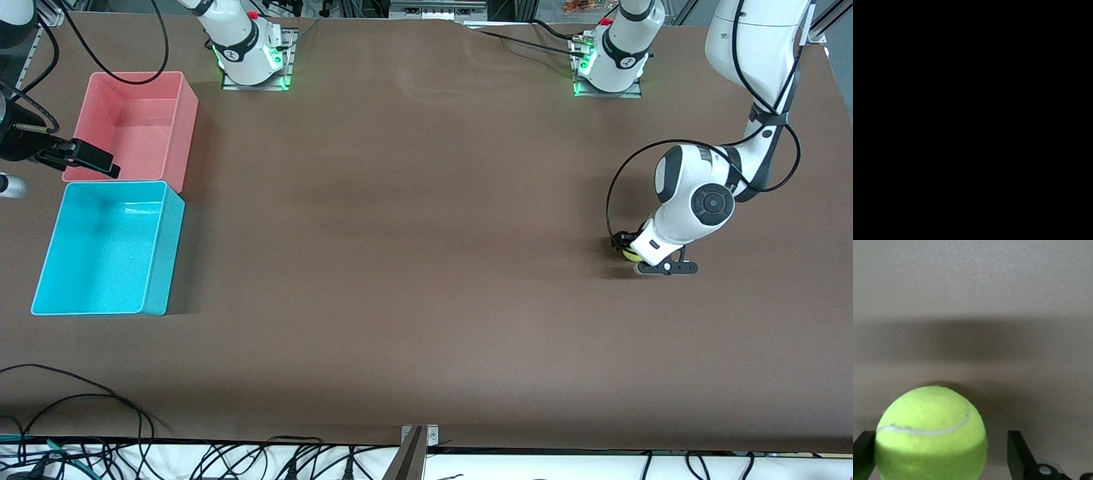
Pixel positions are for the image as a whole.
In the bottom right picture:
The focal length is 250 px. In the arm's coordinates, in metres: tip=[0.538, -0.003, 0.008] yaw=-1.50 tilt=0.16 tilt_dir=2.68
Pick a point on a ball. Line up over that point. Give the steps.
Ball: pixel (931, 440)
Spot straight below the gripper: (942, 437)
Gap right in the picture ≈ 0.002 m
Gap up in the picture ≈ 0.024 m
Picture right, in the arm's axes = (cos(yaw), sin(yaw)) = (cos(-1.50), sin(-1.50)) = (0.071, -0.997)
Picture up, in the arm's axes = (-sin(yaw), cos(yaw)) = (0.997, 0.071)
Move = gap right × picture right + gap up × picture up = 0.002 × (0.071, -0.997) + 0.024 × (0.997, 0.071) = (0.024, 0.000) m
Goal = tip + move = (0.538, -0.003) + (0.024, 0.000) = (0.562, -0.003) m
Length of the move = √(0.024² + 0.000²) = 0.024 m
Lined up before the move (within 0.02 m)? 0.024 ≥ 0.02, so no
